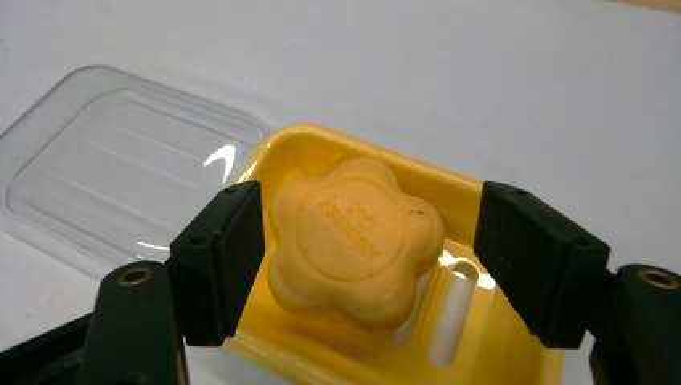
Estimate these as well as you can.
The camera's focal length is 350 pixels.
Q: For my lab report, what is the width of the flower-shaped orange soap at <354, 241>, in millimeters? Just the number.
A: 59
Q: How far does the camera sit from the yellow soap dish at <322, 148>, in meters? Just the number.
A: 0.153
